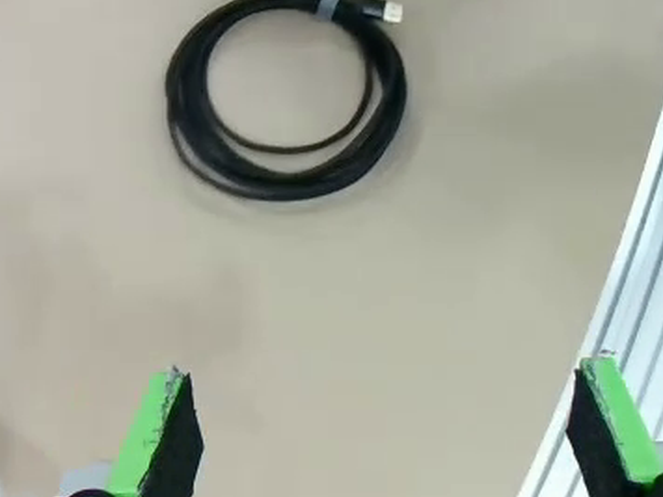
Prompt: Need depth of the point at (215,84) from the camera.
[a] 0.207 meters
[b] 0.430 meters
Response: b

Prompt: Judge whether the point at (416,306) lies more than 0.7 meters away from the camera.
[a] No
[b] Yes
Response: a

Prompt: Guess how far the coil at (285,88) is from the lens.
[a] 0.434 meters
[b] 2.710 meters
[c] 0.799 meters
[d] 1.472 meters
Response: a

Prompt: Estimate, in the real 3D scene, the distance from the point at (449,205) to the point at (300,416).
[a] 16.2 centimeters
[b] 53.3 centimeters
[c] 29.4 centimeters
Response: a

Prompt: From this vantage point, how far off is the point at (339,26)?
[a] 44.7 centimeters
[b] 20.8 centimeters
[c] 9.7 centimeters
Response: a

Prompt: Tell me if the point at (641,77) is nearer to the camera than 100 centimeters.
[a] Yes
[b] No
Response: a

